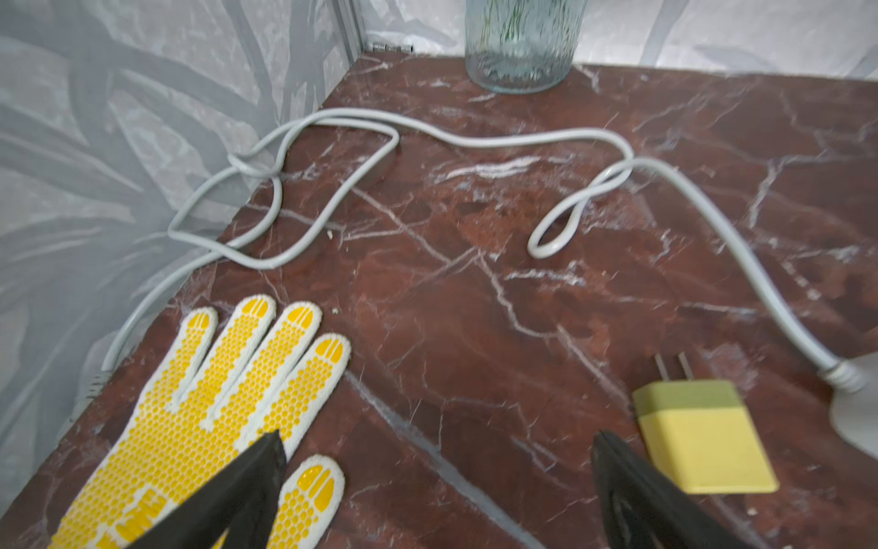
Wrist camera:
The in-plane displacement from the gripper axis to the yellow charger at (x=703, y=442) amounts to 124 mm to the right and 42 mm down.
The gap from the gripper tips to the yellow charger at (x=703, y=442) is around 135 mm.
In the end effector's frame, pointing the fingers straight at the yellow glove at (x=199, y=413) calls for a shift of 144 mm to the left and 67 mm down.
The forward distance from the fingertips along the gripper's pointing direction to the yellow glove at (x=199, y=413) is 68 mm.
